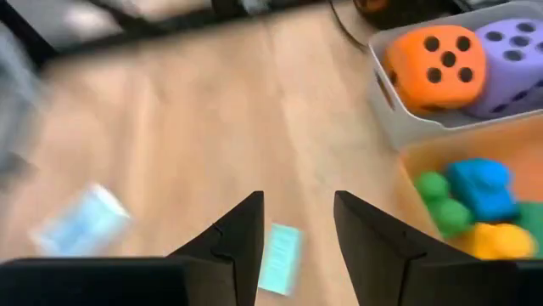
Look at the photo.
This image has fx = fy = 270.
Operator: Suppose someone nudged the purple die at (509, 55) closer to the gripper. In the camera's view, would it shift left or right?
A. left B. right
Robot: A
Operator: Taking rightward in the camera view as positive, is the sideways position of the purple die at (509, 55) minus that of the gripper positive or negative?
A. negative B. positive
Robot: B
